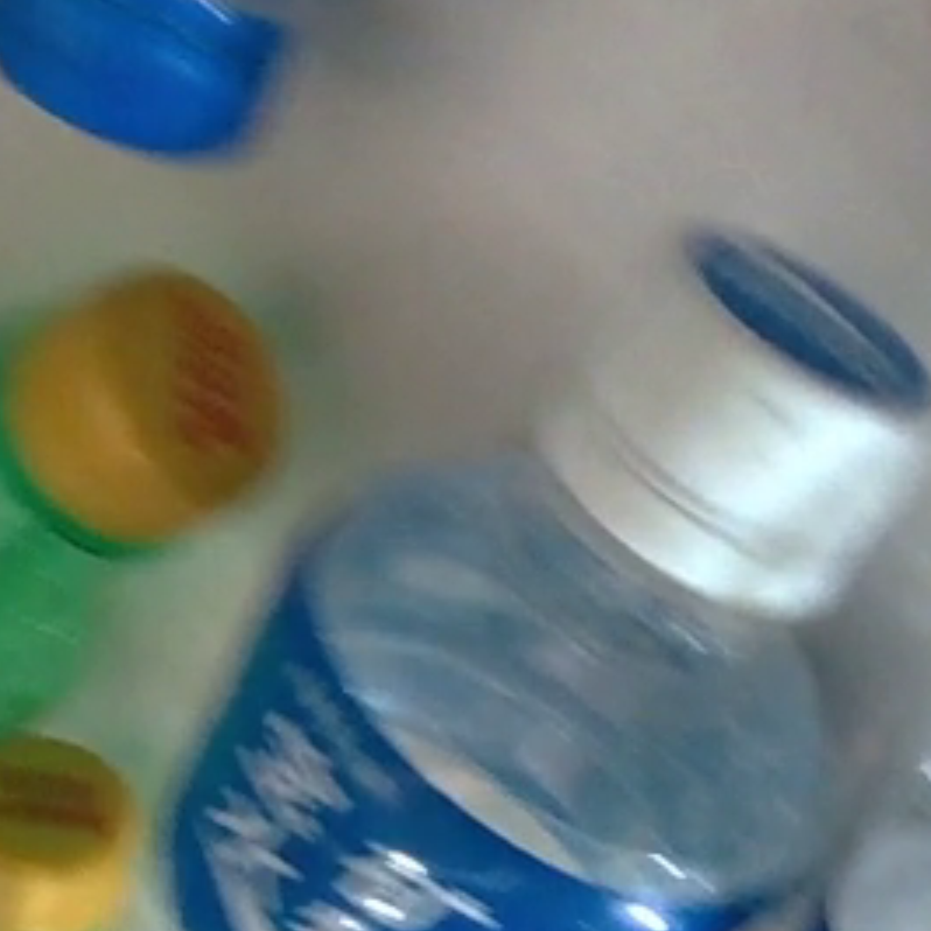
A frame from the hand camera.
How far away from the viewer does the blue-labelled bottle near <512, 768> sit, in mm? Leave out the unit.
124
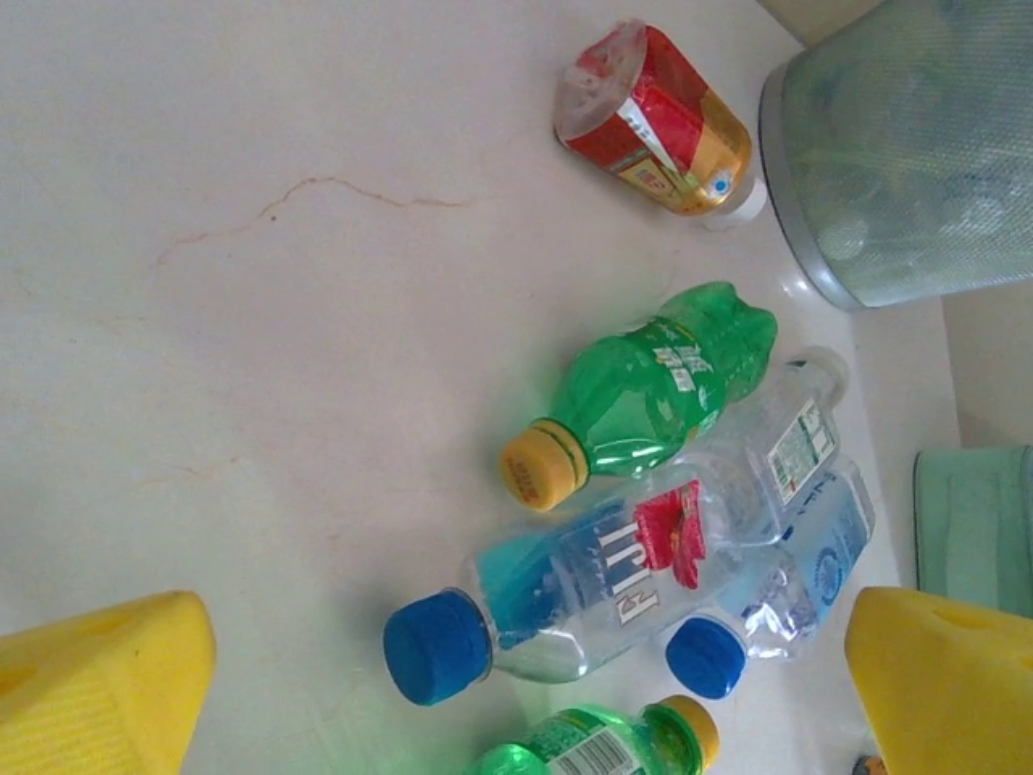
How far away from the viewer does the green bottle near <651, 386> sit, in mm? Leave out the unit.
252
